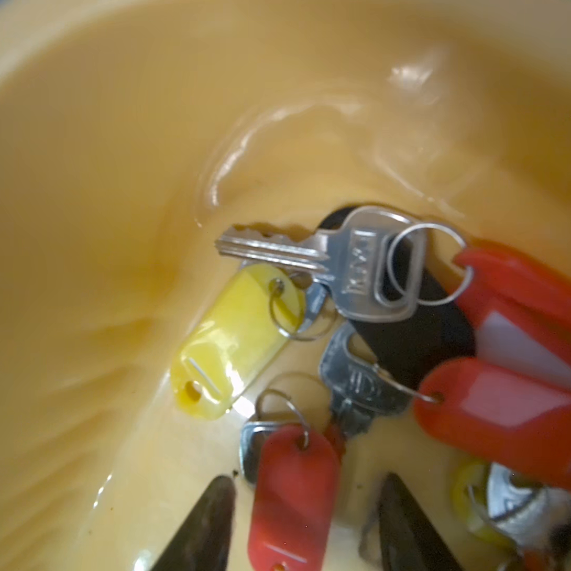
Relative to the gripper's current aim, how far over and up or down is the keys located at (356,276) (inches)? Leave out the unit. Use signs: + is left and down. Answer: -0.5, -2.0
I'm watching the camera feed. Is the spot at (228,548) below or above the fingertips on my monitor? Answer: below
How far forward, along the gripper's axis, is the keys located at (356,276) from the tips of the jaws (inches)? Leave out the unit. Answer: 0.6
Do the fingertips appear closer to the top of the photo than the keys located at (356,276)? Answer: nope
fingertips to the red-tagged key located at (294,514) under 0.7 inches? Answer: yep
